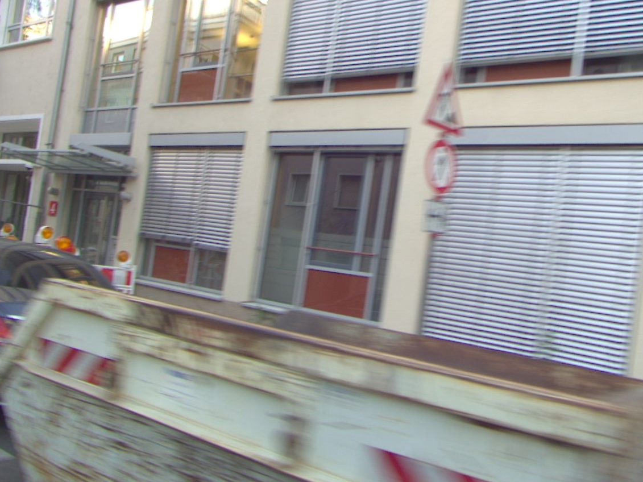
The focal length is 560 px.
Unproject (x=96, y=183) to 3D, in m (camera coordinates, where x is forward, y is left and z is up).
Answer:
(13.53, 4.95, 1.21)

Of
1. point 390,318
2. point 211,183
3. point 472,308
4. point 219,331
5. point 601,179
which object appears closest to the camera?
point 601,179

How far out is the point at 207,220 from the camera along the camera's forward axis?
32.8 feet

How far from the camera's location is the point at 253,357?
346 inches

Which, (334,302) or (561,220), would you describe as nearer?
(561,220)

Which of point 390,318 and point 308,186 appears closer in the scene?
point 390,318

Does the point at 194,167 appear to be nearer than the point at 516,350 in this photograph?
No

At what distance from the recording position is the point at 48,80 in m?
14.1

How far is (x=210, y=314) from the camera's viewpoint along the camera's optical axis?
9550 mm

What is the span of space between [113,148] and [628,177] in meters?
9.67

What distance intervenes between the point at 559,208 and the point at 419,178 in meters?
1.91

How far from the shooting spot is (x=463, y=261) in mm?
6836

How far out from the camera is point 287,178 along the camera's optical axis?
9928mm

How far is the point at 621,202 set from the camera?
5.73 meters

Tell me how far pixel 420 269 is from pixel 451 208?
122 centimetres

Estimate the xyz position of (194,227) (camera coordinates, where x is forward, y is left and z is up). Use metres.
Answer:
(10.24, 2.17, 0.22)

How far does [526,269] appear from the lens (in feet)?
20.7

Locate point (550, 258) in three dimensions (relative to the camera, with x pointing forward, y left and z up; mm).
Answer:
(6151, -2620, -184)

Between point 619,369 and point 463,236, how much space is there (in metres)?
2.38

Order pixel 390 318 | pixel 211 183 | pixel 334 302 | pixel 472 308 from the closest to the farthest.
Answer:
pixel 472 308 < pixel 390 318 < pixel 334 302 < pixel 211 183

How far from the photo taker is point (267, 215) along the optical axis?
9344 mm

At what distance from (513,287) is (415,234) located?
4.87ft

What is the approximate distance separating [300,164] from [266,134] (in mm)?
1044
